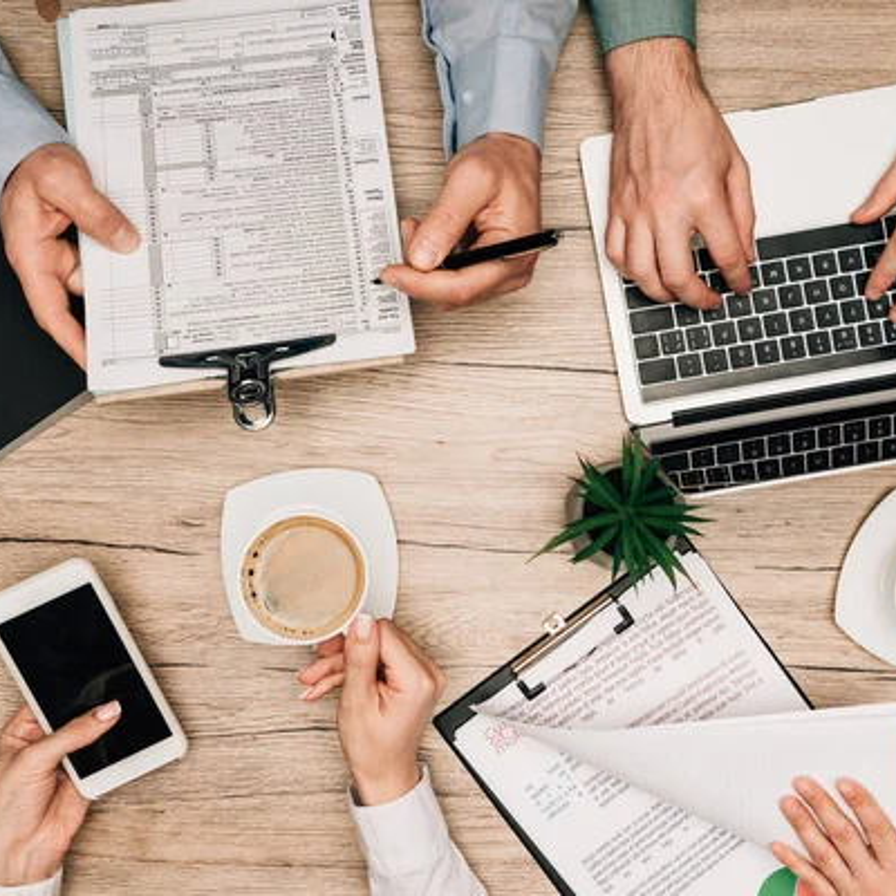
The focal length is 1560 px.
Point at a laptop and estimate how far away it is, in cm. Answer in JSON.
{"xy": [814, 316], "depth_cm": 100.0}
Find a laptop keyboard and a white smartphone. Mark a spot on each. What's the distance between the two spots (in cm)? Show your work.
Laptop keyboard: pixel (800, 314), depth ≈ 99.9 cm
White smartphone: pixel (84, 673), depth ≈ 101.3 cm
Offset in the image plane ≈ 51.9 cm
Depth offset = 101.3 - 99.9 = 1.4 cm
Total distance = sqrt(offset in the image plane^2 + depth offset^2) = sqrt(51.9^2 + 1.4^2) = 51.9 cm
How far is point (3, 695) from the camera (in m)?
1.027
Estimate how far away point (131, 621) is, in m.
1.025
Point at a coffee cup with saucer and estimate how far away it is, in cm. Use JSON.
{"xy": [888, 567], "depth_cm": 102.5}
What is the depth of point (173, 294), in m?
0.984
